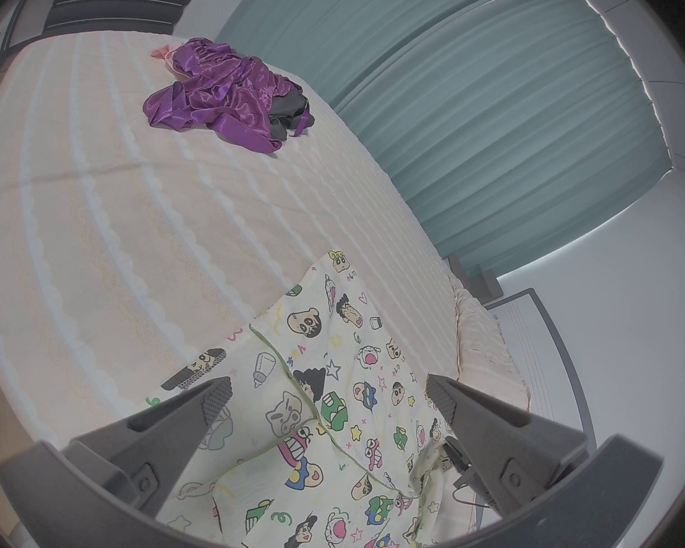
**Question:** How far is point (402,275) from me, looking through this camera?
A: 0.605 m
B: 0.336 m
C: 0.104 m
D: 0.187 m
**Answer:** A

**Question:** how far away is point (483,135) from point (505,211)
A: 0.534 m
B: 1.020 m
**Answer:** A

**Question:** does point (298,271) sit further than 0.4 m away from the lens
A: Yes
B: No
**Answer:** B

**Question:** Tell me the distance between the camera and point (505,211).
A: 0.576 m
B: 1.227 m
**Answer:** B

**Question:** From this vantage point, how far off is point (483,135)?
A: 1.036 m
B: 1.730 m
**Answer:** A

